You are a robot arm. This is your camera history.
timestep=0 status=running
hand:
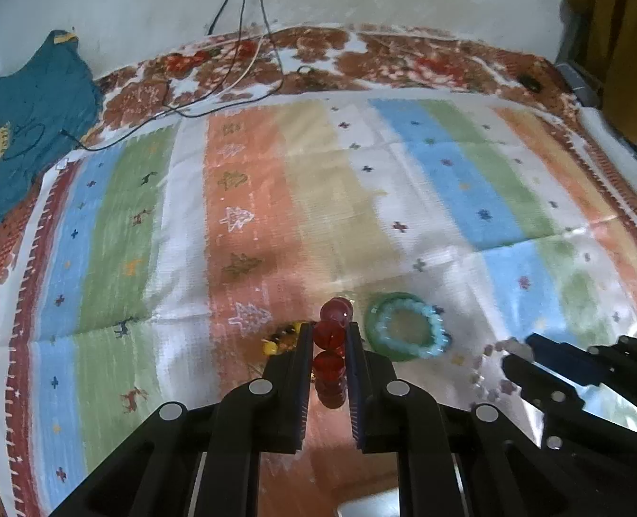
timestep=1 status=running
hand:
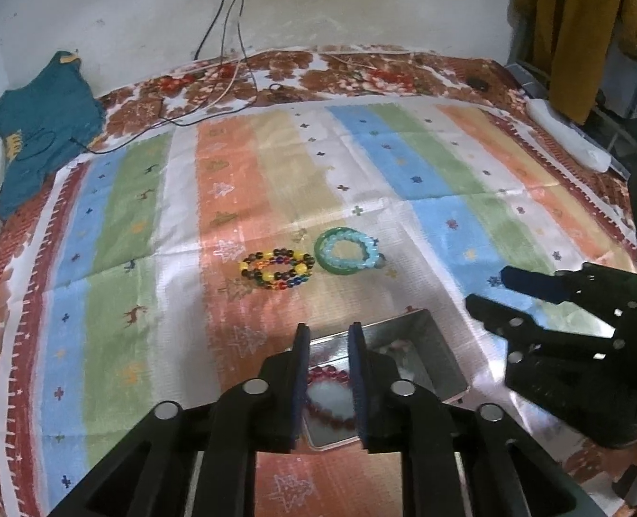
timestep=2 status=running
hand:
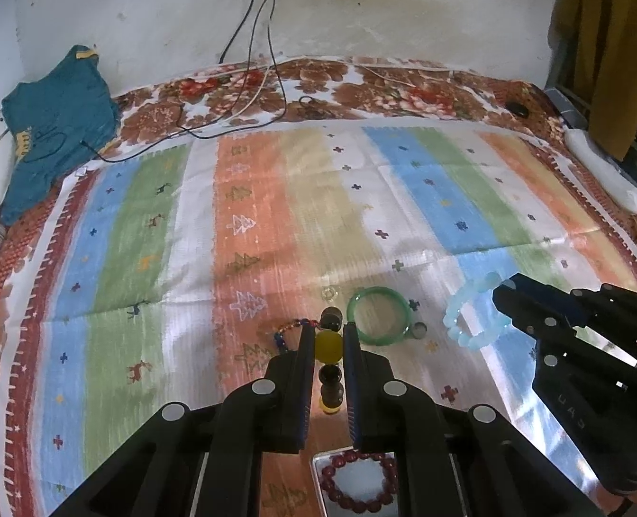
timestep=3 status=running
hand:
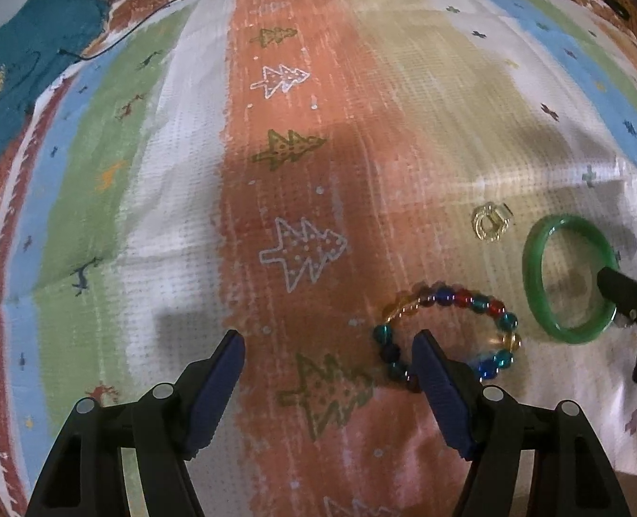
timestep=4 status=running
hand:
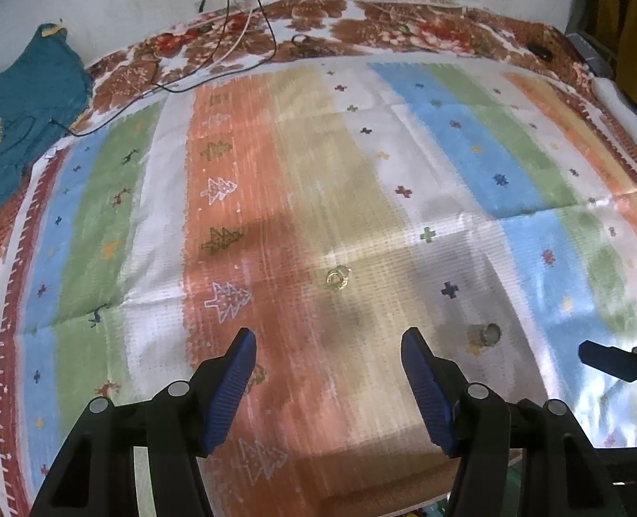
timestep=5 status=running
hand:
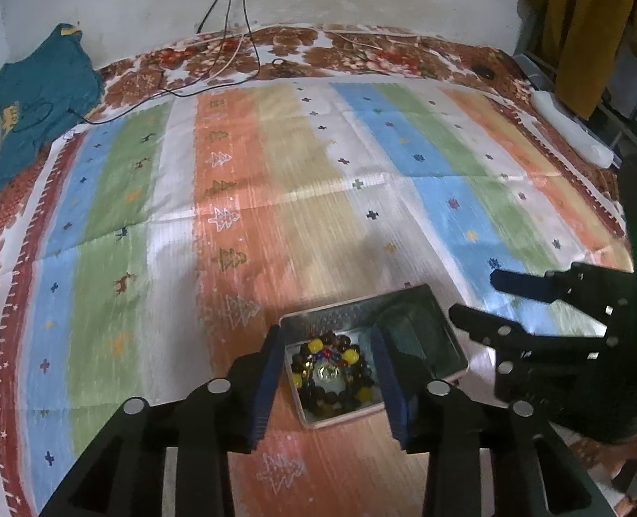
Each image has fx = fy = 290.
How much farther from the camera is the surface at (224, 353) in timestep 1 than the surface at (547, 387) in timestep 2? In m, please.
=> 0.201 meters.
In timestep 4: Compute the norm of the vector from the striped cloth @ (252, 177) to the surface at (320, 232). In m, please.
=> 0.107 meters.
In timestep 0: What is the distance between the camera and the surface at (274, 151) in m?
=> 0.416 meters.
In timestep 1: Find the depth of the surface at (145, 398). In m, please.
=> 0.243 meters.
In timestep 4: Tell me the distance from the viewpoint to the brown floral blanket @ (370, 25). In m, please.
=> 0.528 meters.
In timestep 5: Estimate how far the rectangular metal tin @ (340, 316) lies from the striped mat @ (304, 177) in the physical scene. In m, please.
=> 0.234 meters.
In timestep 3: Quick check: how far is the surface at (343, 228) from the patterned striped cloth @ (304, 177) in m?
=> 0.035 meters.
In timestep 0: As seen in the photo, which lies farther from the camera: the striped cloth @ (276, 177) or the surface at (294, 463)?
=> The striped cloth @ (276, 177).
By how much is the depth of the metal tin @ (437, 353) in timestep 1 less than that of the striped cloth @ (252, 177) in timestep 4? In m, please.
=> 0.067 meters.
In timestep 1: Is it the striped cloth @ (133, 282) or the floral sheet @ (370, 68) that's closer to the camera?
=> The striped cloth.
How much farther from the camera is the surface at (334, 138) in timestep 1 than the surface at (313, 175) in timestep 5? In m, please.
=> 0.145 meters.
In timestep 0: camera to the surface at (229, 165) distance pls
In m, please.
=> 0.398 meters.
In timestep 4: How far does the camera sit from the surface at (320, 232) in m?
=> 0.271 meters.
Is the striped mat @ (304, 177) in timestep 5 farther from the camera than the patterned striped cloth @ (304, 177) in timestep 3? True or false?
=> True.
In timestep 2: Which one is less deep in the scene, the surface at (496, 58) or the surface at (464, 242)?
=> The surface at (464, 242).
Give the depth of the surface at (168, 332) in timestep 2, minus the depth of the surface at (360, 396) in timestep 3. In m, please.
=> 0.179 meters.
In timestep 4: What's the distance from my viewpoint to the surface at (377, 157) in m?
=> 0.318 meters.
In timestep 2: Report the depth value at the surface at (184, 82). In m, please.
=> 0.710 meters.
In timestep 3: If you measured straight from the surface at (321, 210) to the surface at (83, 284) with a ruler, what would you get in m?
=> 0.161 meters.
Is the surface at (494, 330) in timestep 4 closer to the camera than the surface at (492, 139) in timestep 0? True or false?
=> True.
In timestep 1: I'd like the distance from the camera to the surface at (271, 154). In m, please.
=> 0.516 meters.
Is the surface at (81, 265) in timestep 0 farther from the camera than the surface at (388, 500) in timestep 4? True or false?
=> True.
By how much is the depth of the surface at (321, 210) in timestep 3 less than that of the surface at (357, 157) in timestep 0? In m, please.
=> 0.275 meters.
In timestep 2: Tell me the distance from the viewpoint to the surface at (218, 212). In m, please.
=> 0.419 meters.
